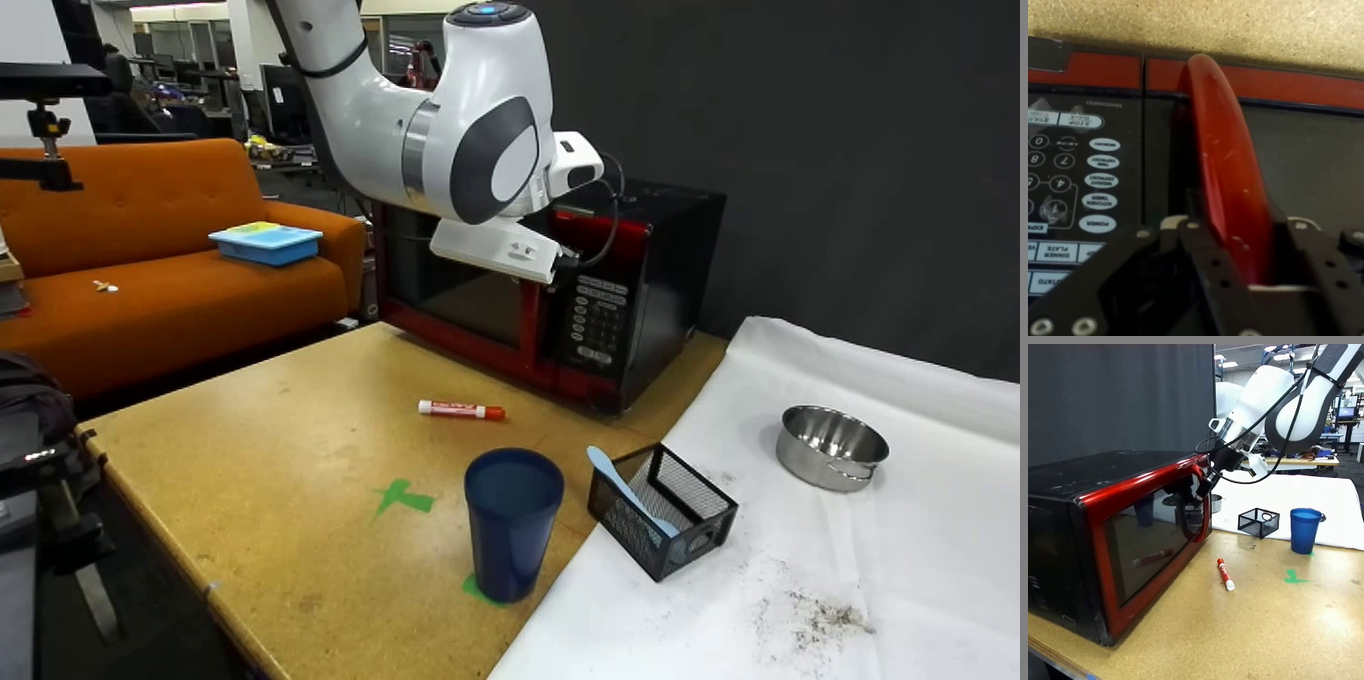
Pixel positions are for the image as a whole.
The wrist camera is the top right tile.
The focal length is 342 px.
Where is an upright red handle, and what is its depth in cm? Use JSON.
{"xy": [1225, 151], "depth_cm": 14.8}
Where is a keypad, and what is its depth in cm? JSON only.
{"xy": [1029, 181], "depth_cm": 17.1}
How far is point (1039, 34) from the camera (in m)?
0.273
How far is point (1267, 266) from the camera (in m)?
0.127
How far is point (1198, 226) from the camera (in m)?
0.127
